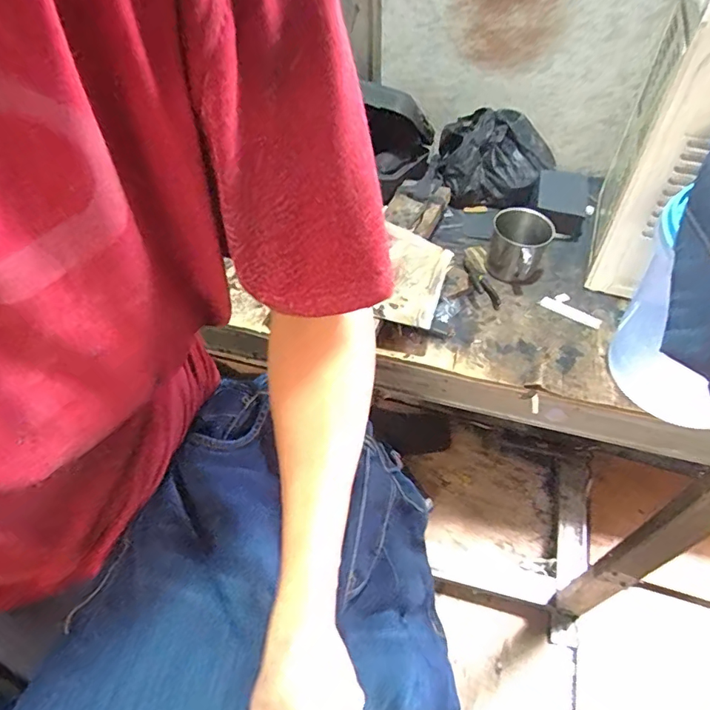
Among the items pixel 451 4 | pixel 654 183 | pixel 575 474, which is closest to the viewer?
pixel 654 183

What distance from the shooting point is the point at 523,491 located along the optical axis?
1337mm

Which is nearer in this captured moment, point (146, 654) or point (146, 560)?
point (146, 654)

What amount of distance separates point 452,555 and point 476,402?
77.8 cm

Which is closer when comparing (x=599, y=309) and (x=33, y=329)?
(x=33, y=329)

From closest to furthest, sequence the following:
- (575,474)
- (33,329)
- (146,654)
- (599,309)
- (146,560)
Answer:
(33,329) → (146,654) → (146,560) → (599,309) → (575,474)

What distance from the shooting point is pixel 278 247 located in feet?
0.963

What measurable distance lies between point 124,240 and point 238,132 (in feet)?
0.241

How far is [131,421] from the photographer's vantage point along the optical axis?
367mm

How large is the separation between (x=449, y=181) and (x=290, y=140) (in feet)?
2.087

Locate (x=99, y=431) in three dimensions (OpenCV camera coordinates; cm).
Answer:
(-16.0, 4.9, 30.8)

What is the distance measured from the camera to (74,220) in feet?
0.711

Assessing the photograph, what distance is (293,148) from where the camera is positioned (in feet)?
0.793

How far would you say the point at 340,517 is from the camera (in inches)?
13.63

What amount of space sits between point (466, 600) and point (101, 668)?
101.9 cm

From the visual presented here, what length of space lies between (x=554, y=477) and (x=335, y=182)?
130.2cm

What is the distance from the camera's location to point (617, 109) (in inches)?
34.43

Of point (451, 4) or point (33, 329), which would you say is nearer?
point (33, 329)

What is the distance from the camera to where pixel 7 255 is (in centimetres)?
21.1

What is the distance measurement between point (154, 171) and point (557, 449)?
4.605ft

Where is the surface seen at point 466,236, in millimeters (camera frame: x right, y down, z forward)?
(178, -185, 775)

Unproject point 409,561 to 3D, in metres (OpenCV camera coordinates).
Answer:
(0.059, 0.220, 0.497)

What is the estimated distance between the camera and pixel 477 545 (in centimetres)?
125.1
